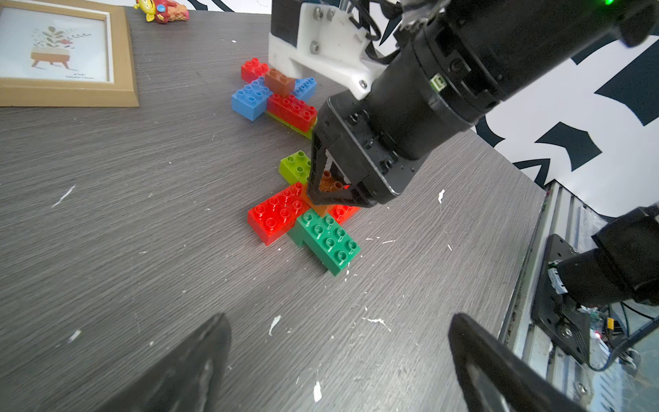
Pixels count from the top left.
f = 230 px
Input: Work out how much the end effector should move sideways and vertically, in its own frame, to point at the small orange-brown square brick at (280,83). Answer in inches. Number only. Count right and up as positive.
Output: -3.0, 3.0
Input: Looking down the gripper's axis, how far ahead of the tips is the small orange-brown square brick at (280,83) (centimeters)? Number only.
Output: 28.4
